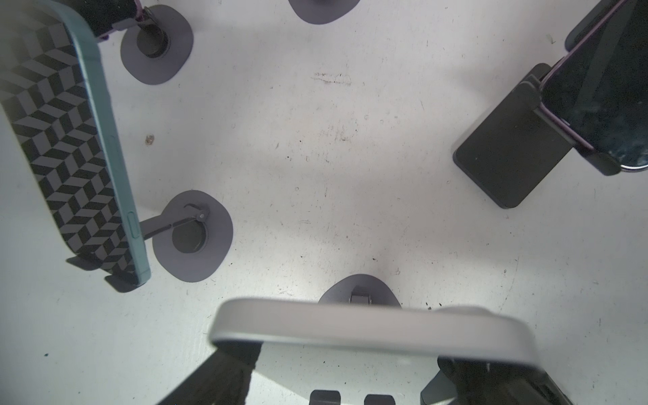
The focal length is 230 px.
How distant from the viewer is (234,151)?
0.245 m

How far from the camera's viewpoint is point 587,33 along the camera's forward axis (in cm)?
12.4

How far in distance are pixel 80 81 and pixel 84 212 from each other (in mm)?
66

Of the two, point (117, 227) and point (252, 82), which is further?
point (252, 82)

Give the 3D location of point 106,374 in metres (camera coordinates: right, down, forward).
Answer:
(-0.247, 0.163, 0.241)

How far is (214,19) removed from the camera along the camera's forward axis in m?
0.262

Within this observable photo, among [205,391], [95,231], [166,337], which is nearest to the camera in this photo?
[205,391]

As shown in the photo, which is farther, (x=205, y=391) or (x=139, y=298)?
(x=139, y=298)

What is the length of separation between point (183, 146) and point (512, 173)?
339 millimetres

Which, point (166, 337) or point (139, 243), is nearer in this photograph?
point (139, 243)

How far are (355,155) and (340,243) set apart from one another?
0.085 meters

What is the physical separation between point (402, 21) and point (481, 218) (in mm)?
207

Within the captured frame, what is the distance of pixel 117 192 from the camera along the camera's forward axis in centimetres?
12.9

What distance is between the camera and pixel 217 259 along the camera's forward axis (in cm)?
23.7

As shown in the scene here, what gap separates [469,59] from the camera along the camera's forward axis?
0.750 feet

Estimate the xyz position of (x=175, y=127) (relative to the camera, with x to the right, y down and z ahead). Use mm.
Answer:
(-183, -87, 255)

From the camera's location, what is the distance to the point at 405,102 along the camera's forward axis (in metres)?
0.231

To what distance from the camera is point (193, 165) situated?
0.249 m

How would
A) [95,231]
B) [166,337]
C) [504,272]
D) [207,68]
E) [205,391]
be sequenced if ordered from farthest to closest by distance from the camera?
[207,68], [166,337], [504,272], [95,231], [205,391]

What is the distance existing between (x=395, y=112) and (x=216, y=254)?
23.2 cm

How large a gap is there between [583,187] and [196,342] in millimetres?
401

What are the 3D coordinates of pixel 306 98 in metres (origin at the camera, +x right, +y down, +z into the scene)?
(-0.033, -0.111, 0.242)

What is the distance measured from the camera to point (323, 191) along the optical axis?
0.760 feet
